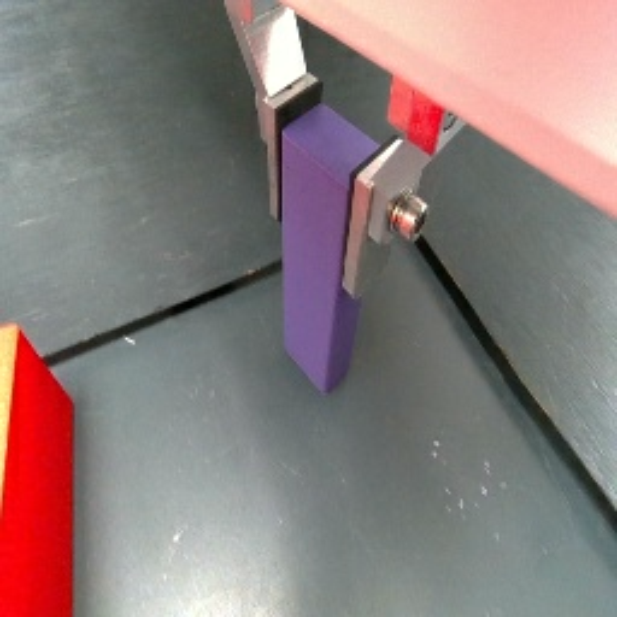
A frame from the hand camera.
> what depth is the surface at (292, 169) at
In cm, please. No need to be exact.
13 cm
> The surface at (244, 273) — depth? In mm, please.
221 mm
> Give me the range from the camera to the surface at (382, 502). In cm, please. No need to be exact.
17 cm
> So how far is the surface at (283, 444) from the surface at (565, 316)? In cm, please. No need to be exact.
14 cm
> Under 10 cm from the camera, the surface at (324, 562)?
no
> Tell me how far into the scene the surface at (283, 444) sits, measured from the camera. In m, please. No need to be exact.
0.18 m
